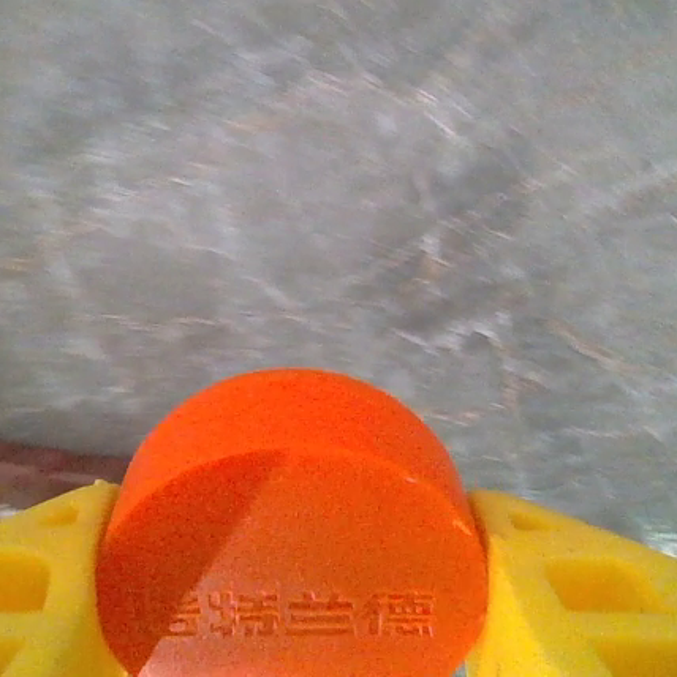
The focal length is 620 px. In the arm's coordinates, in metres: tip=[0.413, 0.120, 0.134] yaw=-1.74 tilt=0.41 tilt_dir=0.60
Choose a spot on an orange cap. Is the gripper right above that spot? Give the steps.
Orange cap: at (291, 533)
Going straight down, the gripper lands at: (306, 524)
Gap right in the image ≈ 0.005 m, after correcting for the viewing angle (in raw pixels, the point is left of the landing spot)
Gap up in the image ≈ 0.012 m
Image right, in the arm's axes = (cos(yaw), sin(yaw)) = (cos(-1.74), sin(-1.74)) = (-0.168, -0.986)
Image up, in the arm's axes = (-sin(yaw), cos(yaw)) = (0.986, -0.168)
Move = gap right × image right + gap up × image up = 0.005 × (-0.168, -0.986) + 0.012 × (0.986, -0.168) = (0.011, -0.007) m
Target = tip + move = (0.413, 0.120) + (0.011, -0.007) = (0.424, 0.113) m
Length of the move = √(0.011² + (-0.007)²) = 0.013 m
Lined up (within 0.02 m)? 0.013 < 0.02, so yes
